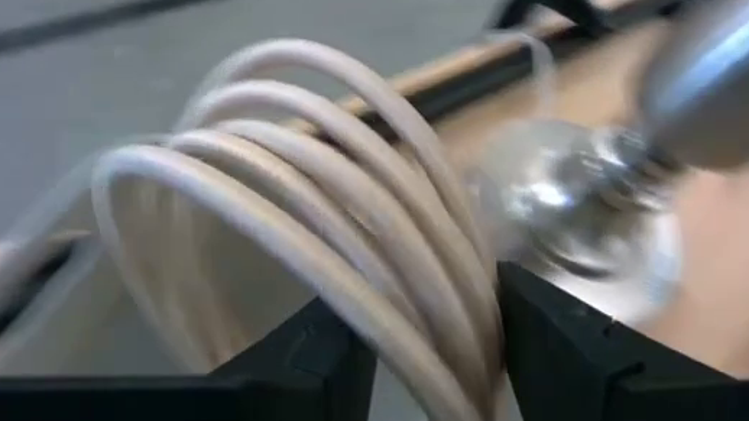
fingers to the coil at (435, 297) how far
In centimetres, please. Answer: About 2.8 centimetres.
